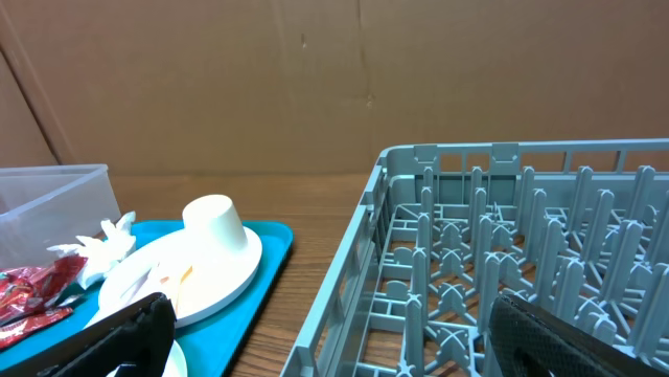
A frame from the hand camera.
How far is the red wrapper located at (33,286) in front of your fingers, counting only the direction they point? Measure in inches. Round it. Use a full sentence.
In the pointing direction, the distance still to close between the jaws and the red wrapper located at (33,286) is 9 inches.
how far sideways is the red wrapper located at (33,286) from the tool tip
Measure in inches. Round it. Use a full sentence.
Lining my fingers up with the red wrapper located at (33,286) takes a sideways move of 13 inches to the left.
